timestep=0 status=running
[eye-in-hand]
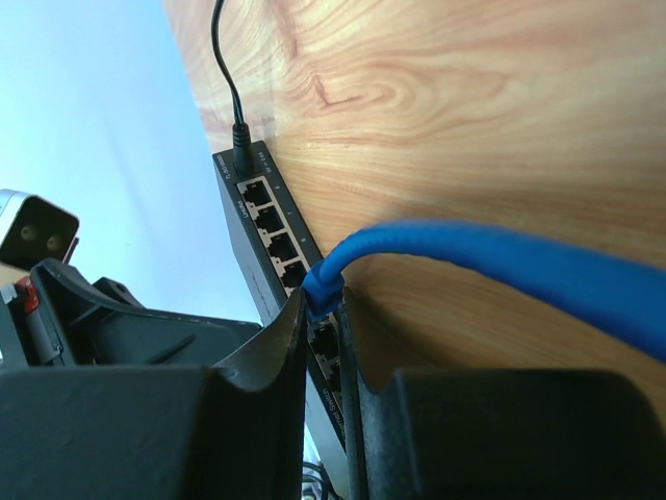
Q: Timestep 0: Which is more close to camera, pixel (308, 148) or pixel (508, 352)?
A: I'd say pixel (508, 352).
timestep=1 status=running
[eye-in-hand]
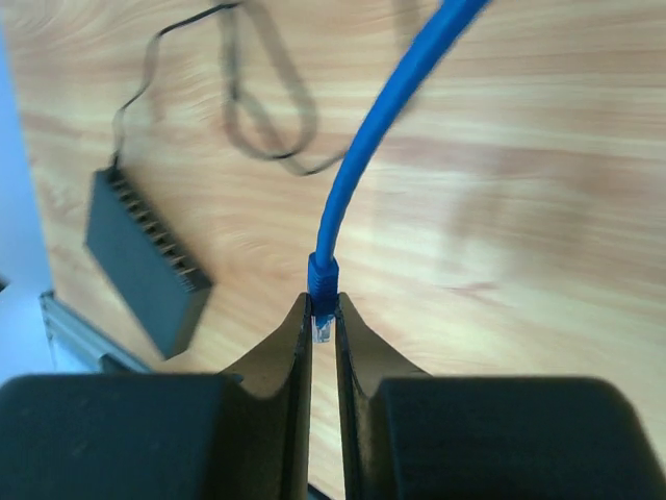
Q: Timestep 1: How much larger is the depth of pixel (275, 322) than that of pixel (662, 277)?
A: Something like 14.8cm.
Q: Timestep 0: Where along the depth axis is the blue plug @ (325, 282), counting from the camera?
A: It's roughly 13.3cm from the lens.
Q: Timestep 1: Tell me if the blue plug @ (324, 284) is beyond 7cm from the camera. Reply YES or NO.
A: YES
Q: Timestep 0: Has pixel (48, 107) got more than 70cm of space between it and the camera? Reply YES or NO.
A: NO
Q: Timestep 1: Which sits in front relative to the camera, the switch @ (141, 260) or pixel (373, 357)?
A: Pixel (373, 357) is nearer.
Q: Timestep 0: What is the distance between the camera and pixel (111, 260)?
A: Pixel (111, 260) sits about 46.3cm away.
